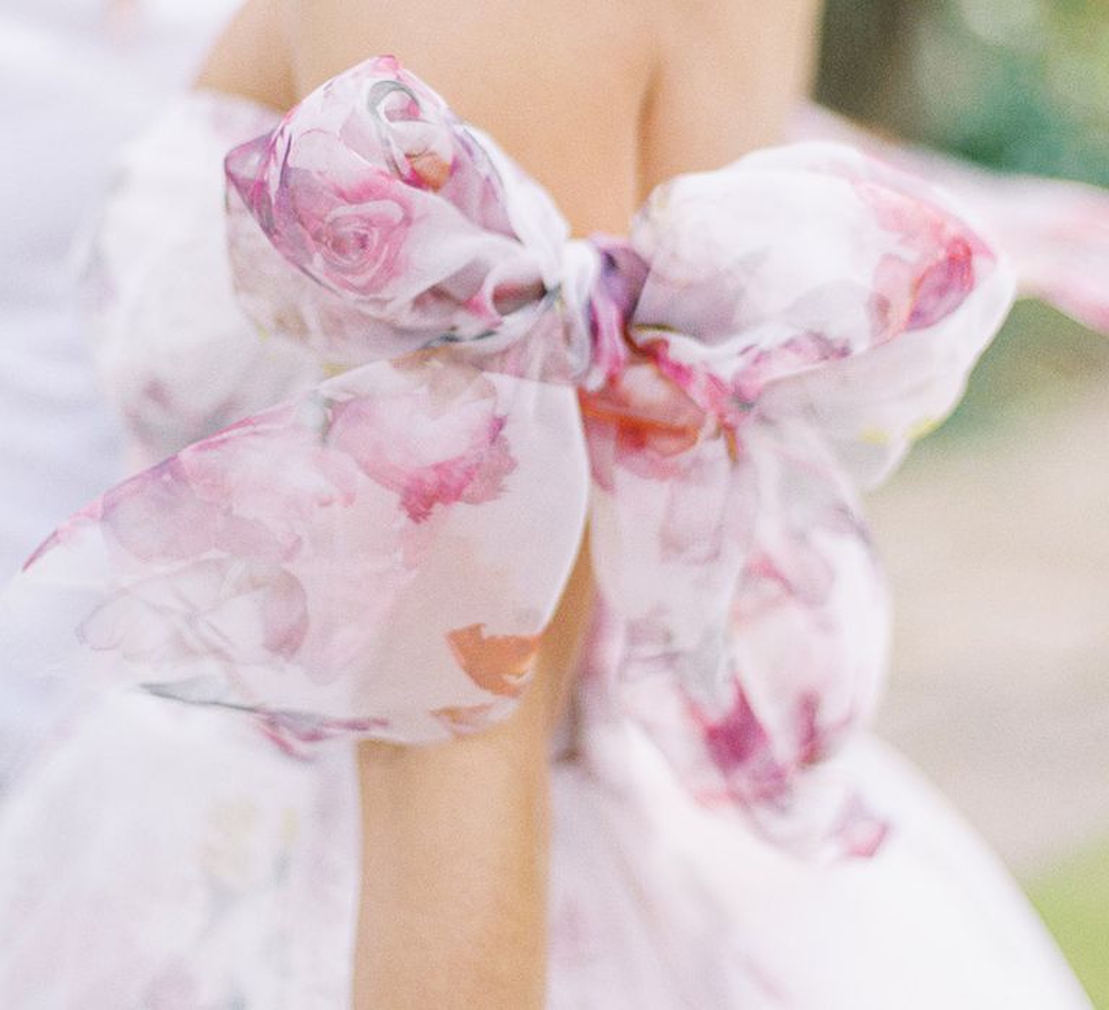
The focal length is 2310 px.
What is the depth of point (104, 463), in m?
1.37
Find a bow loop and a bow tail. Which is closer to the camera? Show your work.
Bow loop: pixel (393, 230), depth: about 85.9 cm
Bow tail: pixel (740, 621), depth: about 109.1 cm
Depths: 85.9 < 109.1
Closer to the camera: bow loop
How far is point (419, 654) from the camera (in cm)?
93.9
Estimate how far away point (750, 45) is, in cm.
97.8
